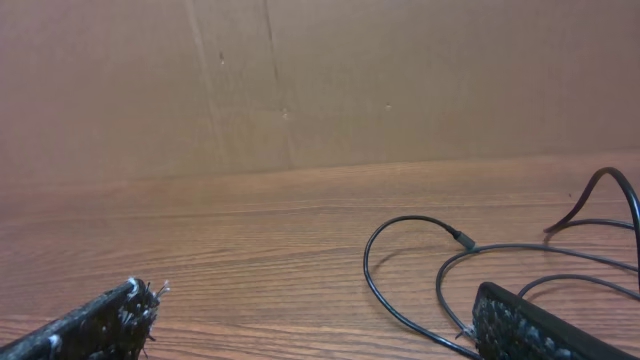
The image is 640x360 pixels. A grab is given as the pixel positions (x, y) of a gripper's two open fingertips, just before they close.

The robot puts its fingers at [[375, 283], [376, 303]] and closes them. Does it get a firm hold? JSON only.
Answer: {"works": false, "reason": "slips"}

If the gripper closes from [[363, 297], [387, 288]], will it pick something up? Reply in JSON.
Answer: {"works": true}

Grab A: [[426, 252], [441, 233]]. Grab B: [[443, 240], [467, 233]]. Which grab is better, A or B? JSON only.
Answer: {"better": "B", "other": "misses"}

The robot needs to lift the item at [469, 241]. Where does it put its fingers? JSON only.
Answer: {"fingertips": [[450, 250], [464, 231]]}

